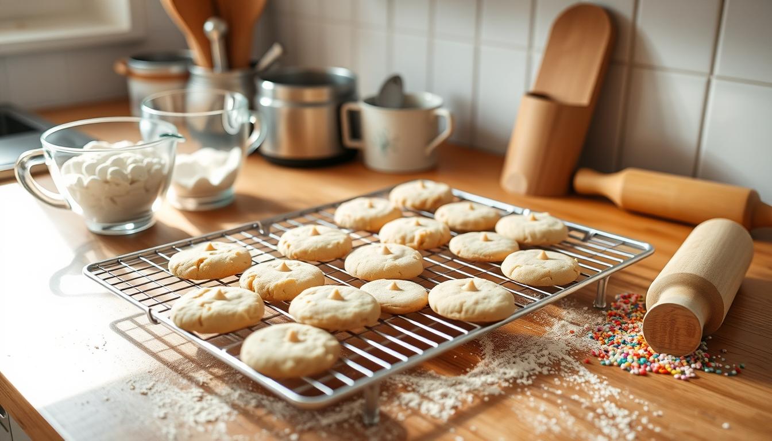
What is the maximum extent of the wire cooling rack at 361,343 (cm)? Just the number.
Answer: 44.1
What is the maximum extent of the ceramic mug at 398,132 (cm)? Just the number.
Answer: 12.2
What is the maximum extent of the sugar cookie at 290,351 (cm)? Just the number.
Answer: 6.8
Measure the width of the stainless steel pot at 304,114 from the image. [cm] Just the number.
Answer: 11.2
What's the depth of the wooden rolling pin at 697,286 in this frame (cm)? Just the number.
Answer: 83.5
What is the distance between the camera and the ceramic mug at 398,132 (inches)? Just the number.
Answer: 47.9
